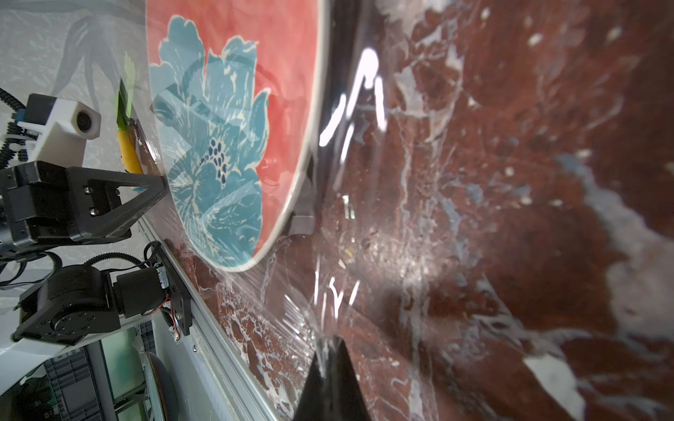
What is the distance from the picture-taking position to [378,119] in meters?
0.091

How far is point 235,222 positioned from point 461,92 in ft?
0.430

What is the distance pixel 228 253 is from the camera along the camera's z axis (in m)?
0.154

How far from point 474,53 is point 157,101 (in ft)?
0.763

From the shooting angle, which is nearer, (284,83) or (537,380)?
(537,380)

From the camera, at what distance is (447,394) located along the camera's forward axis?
0.285 feet

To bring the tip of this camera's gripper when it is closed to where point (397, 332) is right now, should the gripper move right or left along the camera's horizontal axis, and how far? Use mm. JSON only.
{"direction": "right", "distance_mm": 28}

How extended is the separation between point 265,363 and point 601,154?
8.62 inches

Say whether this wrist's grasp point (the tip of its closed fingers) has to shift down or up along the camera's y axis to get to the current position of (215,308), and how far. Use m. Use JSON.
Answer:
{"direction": "down", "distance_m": 0.050}

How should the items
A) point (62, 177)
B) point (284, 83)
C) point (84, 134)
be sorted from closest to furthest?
point (284, 83) → point (62, 177) → point (84, 134)

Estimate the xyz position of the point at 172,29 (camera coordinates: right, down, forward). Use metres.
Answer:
(-0.113, -0.123, 0.171)

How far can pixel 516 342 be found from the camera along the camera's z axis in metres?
0.070

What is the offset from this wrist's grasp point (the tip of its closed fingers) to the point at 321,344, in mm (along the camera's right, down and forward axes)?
(-5, 20, 40)

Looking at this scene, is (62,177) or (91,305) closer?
(62,177)

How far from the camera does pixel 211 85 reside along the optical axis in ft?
0.493

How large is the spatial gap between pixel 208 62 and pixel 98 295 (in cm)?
34.7

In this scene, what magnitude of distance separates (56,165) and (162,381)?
51.5 cm

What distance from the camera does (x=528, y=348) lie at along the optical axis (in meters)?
0.068

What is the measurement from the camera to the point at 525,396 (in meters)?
0.070

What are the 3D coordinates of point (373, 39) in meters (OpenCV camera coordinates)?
(0.016, -0.060, 0.089)

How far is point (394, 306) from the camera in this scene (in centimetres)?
9.8

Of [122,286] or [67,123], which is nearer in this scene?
[67,123]

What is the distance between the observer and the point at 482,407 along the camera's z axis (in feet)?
0.259

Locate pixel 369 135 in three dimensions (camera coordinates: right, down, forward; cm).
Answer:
(1.6, -2.9, 9.6)

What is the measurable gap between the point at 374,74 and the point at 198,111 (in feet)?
0.436

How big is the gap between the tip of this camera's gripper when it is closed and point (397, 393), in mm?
38

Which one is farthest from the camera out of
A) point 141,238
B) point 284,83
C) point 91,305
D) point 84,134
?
point 141,238
